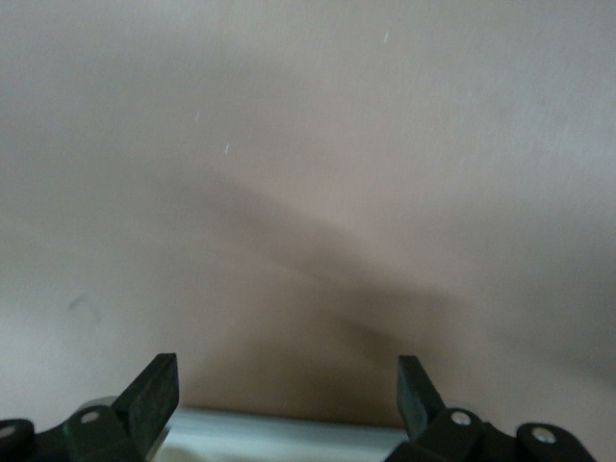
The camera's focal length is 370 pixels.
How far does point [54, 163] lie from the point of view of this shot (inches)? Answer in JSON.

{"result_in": 10}

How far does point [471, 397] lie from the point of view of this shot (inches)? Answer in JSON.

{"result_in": 11}

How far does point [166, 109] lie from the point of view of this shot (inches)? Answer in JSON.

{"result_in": 9}

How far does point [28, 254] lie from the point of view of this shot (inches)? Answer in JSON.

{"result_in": 11}

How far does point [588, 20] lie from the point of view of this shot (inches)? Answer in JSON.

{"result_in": 7}

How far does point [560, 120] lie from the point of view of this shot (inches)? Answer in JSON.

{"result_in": 8}

